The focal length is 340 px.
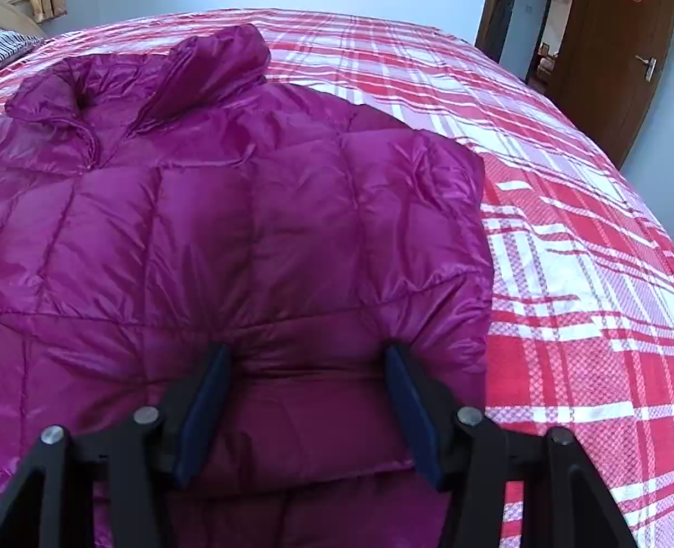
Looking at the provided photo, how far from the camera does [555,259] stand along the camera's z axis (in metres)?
0.170

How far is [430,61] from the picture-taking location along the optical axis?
460 millimetres

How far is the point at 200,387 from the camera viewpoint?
80 mm

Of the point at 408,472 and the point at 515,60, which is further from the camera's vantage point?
the point at 515,60

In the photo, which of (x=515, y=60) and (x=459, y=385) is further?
(x=515, y=60)

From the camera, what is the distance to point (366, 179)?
147 millimetres

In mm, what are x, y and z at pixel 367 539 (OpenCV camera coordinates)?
(12, 81, 79)

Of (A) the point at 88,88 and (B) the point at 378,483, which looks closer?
(B) the point at 378,483

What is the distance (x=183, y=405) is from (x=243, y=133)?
0.159 m

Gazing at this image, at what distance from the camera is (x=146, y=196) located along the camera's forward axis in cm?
13.4

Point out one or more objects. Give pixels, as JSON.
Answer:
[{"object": "brown door", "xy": [626, 30]}]

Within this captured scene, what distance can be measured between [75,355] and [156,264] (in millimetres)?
47

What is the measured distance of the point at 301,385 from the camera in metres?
0.107

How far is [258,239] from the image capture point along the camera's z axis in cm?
12.7

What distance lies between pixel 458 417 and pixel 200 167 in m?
0.154

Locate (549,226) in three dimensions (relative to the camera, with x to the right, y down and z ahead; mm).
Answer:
(144, -30, 192)

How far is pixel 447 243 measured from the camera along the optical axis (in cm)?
13.1

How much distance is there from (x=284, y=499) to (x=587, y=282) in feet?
0.633
